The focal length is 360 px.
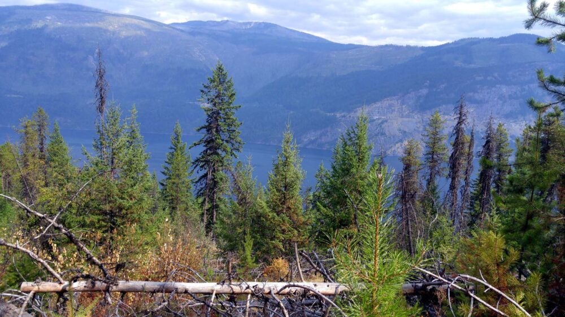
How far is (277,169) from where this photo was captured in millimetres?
17172

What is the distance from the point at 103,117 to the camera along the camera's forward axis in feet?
54.3

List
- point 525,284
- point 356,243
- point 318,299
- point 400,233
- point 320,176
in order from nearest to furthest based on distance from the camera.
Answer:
1. point 356,243
2. point 525,284
3. point 318,299
4. point 400,233
5. point 320,176

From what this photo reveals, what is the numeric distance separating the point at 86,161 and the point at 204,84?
9693 mm

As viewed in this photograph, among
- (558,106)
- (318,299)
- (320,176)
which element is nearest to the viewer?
(318,299)

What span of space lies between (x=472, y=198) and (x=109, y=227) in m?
28.8

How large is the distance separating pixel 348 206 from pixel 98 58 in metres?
13.1

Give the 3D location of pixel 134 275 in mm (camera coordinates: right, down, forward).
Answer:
(-3246, 2566, 7934)

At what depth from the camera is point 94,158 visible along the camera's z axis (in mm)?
14789

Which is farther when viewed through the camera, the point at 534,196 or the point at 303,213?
the point at 303,213

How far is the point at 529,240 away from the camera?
442 centimetres

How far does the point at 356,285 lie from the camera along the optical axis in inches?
73.2

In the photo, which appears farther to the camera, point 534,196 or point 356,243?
point 534,196

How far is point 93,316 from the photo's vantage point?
490 cm

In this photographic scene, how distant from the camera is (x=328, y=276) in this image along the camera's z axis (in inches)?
130

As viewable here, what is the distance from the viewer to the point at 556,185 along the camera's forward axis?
552 cm

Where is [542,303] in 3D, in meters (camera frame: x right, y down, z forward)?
(1.87, 1.04, 2.61)

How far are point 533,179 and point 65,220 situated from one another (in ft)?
50.5

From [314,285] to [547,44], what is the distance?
6.54 metres

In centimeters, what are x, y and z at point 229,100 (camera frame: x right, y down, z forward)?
(-342, -379, 2348)

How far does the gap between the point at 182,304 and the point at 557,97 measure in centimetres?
636

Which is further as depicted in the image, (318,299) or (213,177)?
(213,177)

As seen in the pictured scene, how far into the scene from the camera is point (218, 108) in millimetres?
22750
